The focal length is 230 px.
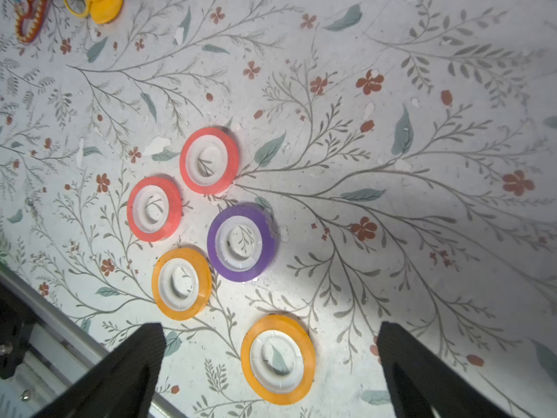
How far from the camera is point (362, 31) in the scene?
0.17 metres

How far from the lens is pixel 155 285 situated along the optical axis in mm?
199

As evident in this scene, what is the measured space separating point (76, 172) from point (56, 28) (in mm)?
170

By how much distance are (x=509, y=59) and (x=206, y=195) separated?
225 millimetres

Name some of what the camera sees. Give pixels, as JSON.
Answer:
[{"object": "purple ring", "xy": [212, 239]}]

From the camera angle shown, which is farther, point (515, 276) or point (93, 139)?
point (93, 139)

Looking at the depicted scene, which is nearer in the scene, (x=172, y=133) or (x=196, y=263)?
(x=196, y=263)

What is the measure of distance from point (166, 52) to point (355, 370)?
29.7 cm

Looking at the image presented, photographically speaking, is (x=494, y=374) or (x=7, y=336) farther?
(x=7, y=336)

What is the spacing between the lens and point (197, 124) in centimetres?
20.6

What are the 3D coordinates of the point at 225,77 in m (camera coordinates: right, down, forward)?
(-0.046, -0.107, 0.201)

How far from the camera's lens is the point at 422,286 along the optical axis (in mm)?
154

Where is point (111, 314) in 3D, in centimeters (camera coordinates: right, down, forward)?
(-16.1, 9.4, 22.0)

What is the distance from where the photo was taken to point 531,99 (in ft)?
0.47

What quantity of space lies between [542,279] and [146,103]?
12.63 inches

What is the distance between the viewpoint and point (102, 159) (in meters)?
0.23

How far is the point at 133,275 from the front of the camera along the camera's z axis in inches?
8.50

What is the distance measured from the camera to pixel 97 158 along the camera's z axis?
23.5cm
